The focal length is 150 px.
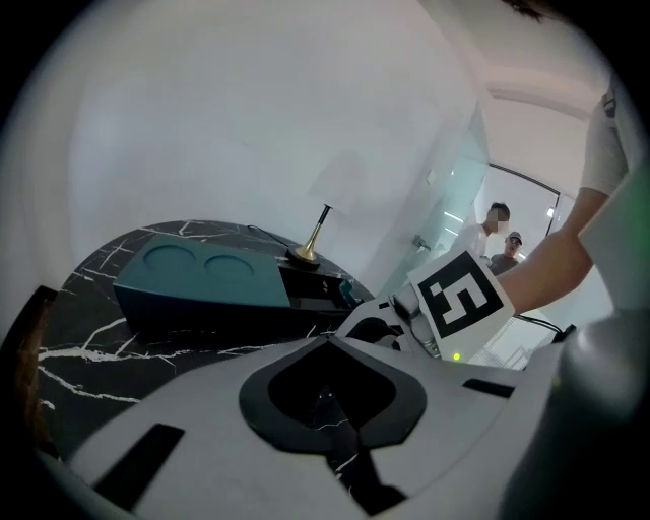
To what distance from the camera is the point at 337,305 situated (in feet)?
1.429

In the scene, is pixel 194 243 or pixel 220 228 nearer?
pixel 194 243

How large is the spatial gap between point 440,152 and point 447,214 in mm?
557

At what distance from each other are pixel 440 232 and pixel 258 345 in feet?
5.040

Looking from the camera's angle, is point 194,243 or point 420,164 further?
point 420,164

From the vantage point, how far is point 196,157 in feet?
1.231

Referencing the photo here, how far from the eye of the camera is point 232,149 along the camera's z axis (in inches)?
16.45

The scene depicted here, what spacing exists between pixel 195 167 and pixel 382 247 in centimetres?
104.7

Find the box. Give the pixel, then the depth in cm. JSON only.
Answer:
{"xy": [202, 280], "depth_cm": 17.7}

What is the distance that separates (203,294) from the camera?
0.161 metres

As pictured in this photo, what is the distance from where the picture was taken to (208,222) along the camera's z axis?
455mm

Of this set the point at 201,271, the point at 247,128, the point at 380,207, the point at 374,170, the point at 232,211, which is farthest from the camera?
the point at 380,207

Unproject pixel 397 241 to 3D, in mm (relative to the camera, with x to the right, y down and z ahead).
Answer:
(506, -130, 1010)

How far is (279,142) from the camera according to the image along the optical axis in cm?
47.2

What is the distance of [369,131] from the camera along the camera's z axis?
564 millimetres

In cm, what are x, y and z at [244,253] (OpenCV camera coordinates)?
(-16.1, -1.3, 28.4)

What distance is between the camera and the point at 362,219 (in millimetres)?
807

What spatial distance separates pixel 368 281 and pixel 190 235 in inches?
41.07

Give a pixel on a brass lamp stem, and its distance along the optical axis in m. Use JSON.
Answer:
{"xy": [308, 250], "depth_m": 0.526}
